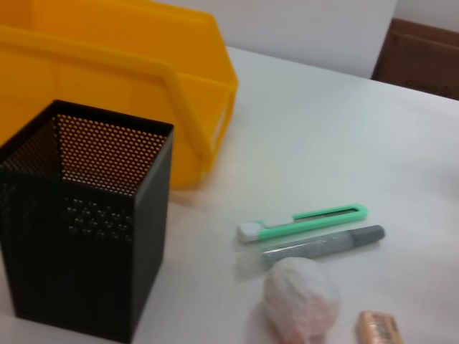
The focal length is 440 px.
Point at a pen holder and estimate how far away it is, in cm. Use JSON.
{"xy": [87, 237], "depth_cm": 20.9}
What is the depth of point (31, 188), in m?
0.198
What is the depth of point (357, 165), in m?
0.458
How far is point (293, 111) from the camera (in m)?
0.543
